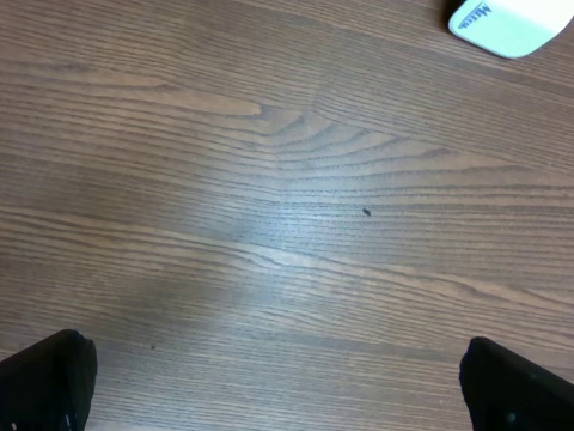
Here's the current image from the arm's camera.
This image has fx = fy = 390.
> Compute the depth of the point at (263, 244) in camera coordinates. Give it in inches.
Around 13.4 in
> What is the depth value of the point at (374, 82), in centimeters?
Around 36.5 cm
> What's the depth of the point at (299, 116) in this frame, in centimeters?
Around 35.0 cm
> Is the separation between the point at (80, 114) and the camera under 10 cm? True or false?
False
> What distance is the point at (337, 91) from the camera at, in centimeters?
Around 35.8 cm
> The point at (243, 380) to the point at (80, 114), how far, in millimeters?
Around 262 mm
